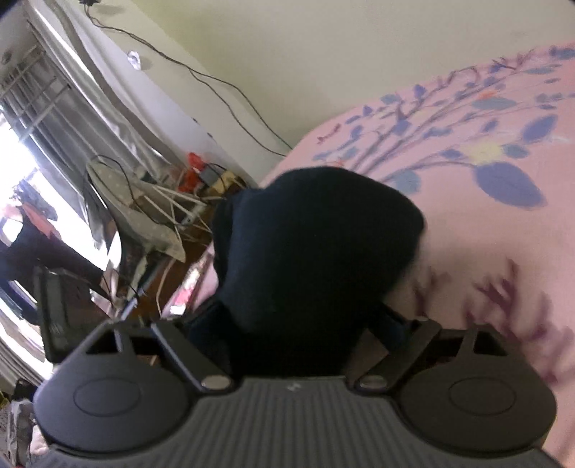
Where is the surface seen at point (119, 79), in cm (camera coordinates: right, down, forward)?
(-67.0, -60.3, 72.6)

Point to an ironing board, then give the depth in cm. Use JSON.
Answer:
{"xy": [136, 212], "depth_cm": 72.3}

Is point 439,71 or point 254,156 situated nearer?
point 439,71

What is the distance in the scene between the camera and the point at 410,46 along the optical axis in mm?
345

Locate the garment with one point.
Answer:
(316, 238)

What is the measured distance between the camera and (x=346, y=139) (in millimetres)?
477

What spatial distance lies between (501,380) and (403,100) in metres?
0.512

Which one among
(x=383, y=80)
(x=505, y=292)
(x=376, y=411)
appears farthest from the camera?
(x=383, y=80)

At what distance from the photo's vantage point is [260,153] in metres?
0.834

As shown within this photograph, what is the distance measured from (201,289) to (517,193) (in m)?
0.477

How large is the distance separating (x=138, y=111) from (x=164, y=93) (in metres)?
0.394

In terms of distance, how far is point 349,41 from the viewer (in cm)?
40.7

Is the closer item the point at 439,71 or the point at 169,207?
the point at 439,71

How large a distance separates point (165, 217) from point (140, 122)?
0.578 metres

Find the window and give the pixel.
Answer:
(32, 119)

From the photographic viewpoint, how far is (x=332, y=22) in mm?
387

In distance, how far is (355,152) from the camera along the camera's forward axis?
0.402m

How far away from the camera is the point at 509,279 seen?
0.368 ft

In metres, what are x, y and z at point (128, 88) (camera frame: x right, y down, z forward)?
(-0.645, -0.575, 0.770)

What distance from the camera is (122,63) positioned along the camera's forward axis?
0.629 metres
